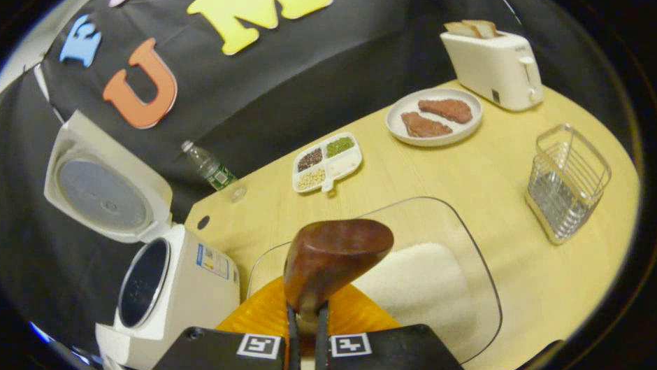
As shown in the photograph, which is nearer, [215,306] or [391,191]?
[215,306]

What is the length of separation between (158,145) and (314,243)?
0.83 metres

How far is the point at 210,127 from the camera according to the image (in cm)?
62.4

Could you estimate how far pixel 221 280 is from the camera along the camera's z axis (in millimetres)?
262

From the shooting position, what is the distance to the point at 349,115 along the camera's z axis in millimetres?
658

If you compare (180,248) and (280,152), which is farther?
(280,152)

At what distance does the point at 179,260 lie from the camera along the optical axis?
215mm

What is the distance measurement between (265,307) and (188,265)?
20.0cm

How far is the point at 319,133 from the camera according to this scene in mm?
683

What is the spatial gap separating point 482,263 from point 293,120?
620 millimetres

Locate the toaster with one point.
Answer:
[495,66]

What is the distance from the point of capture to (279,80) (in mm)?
571

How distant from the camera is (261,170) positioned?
67.1 centimetres

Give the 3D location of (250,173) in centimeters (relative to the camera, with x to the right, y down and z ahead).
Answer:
(-26.6, -4.7, 73.9)

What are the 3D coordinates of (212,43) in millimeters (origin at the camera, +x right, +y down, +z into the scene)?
(-326, -480, 467)

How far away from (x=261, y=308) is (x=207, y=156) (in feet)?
1.74

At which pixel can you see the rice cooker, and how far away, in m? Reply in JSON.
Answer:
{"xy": [170, 286], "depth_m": 0.181}

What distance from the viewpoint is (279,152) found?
0.70 m

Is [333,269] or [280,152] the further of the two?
[280,152]
